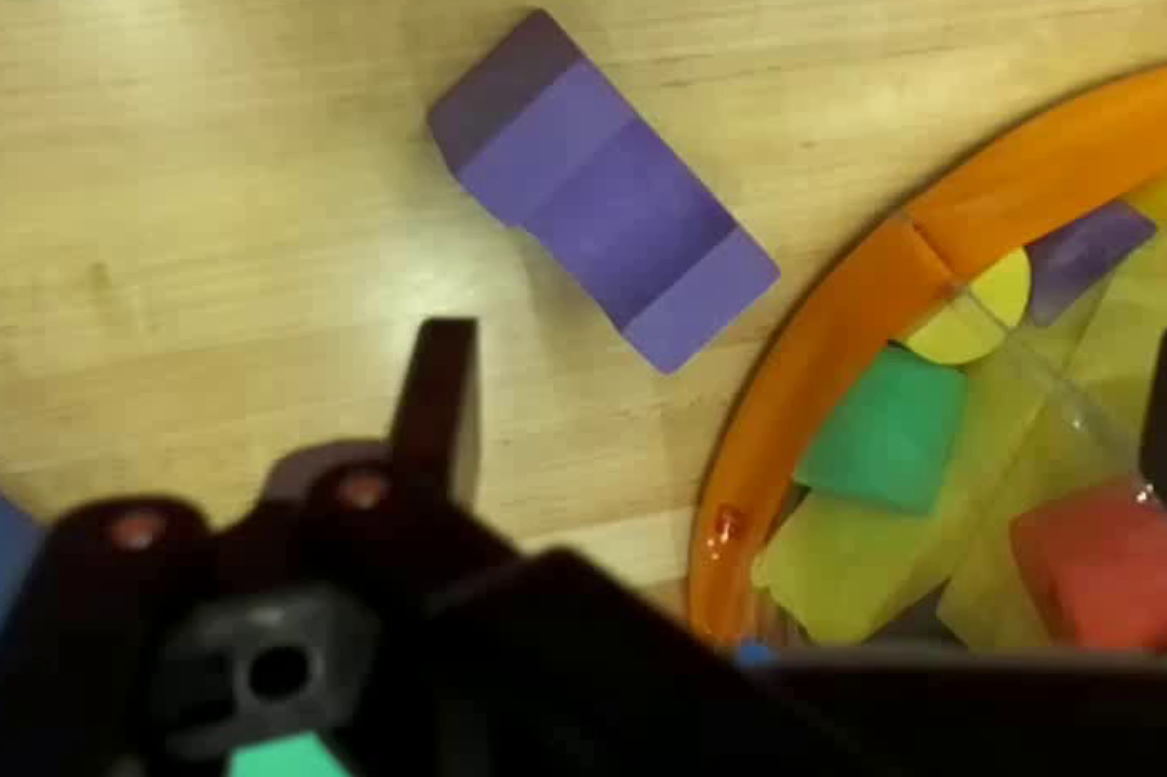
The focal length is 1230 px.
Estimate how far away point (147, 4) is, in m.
0.261
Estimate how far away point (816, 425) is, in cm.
32.6
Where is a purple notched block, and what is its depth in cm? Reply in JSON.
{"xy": [612, 199], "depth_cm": 27.6}
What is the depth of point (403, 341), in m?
0.315
